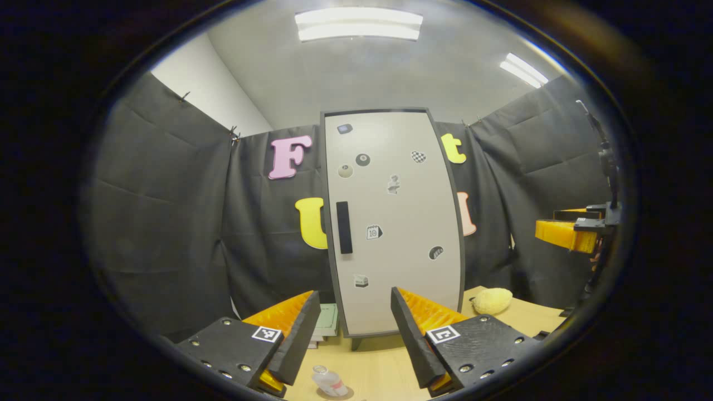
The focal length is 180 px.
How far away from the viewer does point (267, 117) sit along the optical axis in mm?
2412

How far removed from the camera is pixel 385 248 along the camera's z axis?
481 mm

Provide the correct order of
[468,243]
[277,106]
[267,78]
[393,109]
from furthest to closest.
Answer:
[277,106] > [267,78] > [468,243] > [393,109]

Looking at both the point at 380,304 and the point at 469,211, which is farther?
the point at 469,211

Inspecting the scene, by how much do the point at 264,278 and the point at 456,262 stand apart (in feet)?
3.377

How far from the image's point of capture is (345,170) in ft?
1.738

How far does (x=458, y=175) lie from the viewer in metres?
1.155

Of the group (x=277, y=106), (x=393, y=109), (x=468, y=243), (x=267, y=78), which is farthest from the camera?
(x=277, y=106)

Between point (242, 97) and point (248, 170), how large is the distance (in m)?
1.697

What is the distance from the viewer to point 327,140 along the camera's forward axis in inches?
22.06

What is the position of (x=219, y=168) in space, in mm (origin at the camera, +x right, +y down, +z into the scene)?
(-946, -274, 948)

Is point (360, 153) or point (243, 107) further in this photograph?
point (243, 107)

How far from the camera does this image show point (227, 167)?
1041 millimetres

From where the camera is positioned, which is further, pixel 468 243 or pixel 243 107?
pixel 243 107

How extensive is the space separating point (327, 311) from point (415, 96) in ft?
9.635

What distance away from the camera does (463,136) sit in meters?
1.261

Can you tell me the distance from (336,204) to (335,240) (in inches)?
4.69

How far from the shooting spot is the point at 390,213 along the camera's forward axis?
1.632 feet

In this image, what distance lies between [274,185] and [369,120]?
2.525 ft

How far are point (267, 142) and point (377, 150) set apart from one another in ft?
3.276

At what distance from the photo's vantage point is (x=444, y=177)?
0.512 metres

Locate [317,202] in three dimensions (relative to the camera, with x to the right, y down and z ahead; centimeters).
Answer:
(-22.2, -0.5, 102.2)

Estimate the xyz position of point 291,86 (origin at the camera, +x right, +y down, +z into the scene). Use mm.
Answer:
(-883, -1825, 1840)
